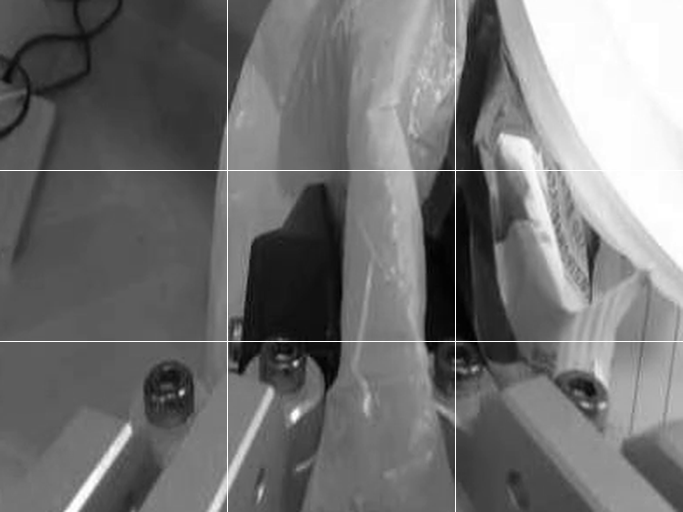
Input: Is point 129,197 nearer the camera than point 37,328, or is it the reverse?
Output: Looking at point 129,197 and point 37,328, the camera sits closer to point 37,328.
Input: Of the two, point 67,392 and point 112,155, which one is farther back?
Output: Of point 67,392 and point 112,155, the more distant from the viewpoint is point 112,155.
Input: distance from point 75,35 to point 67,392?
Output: Point 75,35 and point 67,392 are 59.2 cm apart.
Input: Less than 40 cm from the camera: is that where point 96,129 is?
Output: No.
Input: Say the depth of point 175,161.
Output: The z-distance from the camera to point 175,161 is 114.9 cm.
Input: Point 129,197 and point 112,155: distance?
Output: The vector from point 129,197 to point 112,155 has a length of 7.8 cm.
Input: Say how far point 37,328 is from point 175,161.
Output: Point 175,161 lies at a distance from point 37,328 of about 38.5 cm.
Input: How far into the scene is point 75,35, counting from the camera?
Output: The range from the camera to point 75,35 is 113.8 cm.
